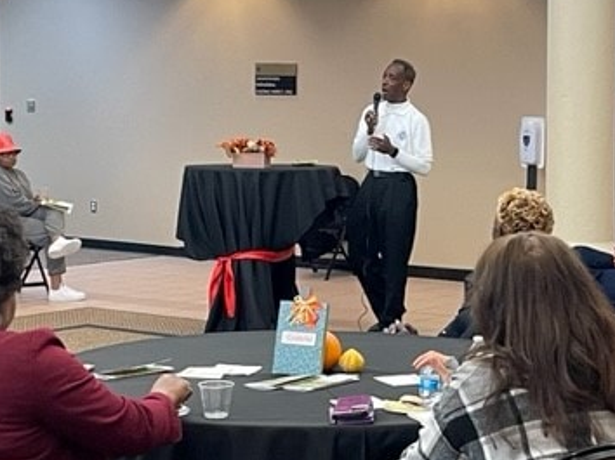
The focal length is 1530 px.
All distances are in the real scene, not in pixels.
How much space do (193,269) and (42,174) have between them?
9.22ft

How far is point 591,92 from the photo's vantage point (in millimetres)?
9057

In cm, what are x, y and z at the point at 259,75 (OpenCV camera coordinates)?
(-41, -134, 1322)

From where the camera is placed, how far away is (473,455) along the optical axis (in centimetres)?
278

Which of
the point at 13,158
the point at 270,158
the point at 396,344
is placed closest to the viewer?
the point at 396,344

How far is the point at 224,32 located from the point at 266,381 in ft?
32.4

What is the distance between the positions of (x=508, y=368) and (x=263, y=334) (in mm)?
1905

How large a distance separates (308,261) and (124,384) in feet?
29.2

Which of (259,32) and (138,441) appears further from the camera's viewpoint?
(259,32)

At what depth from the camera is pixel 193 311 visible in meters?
10.4

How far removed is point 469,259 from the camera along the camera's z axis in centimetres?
1201

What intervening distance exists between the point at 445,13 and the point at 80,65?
4.12 metres

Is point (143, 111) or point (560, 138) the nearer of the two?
point (560, 138)

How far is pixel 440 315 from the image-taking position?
10.2 metres

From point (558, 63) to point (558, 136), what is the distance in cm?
44

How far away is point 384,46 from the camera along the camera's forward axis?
12.3 meters

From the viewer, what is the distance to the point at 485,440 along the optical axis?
9.07ft

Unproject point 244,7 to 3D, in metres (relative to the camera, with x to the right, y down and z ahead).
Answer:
(-0.55, -1.93, 13.29)

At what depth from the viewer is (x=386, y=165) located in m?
8.93

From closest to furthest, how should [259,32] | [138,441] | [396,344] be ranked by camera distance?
[138,441] < [396,344] < [259,32]

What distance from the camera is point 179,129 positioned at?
1383 centimetres

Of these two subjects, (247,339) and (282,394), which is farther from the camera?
(247,339)

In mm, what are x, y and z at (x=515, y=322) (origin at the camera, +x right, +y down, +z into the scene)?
(372, 165, 2738)
